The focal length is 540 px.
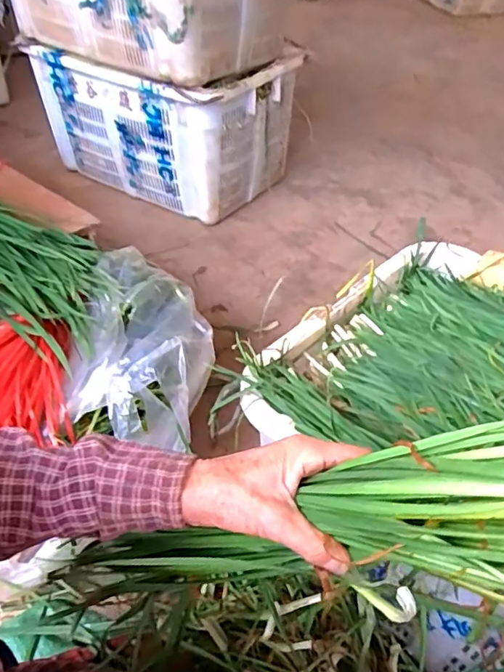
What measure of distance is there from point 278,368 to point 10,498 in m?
0.35

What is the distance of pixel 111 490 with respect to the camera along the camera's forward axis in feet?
1.13

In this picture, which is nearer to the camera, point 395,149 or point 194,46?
point 194,46

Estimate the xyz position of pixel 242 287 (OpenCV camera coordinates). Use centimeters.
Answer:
(-2.1, -11.6, 142.4)

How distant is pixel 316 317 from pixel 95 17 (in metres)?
0.93

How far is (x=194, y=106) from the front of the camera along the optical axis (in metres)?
1.34

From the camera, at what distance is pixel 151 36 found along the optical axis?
1.24m

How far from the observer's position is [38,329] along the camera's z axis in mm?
847

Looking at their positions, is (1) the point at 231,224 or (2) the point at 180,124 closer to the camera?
(2) the point at 180,124

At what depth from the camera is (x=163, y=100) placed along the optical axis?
1.36m

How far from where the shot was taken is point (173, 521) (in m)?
0.35

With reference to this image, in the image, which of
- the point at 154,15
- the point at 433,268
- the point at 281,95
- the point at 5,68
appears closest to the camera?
the point at 433,268

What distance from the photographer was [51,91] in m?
1.55

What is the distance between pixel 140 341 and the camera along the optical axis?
0.86m

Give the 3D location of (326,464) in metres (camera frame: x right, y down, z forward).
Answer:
(0.049, 0.085, 0.344)

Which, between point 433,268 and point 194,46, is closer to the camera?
point 433,268

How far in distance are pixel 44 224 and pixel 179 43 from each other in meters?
0.52

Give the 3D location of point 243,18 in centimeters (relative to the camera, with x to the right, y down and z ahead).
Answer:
(-1.2, -64.3, 120.3)

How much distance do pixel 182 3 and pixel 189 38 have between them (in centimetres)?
5.9

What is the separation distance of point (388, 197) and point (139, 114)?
79.1cm

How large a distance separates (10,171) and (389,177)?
3.916ft

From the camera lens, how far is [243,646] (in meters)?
0.49

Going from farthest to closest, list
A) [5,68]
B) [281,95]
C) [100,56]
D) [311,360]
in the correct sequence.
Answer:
1. [5,68]
2. [281,95]
3. [100,56]
4. [311,360]
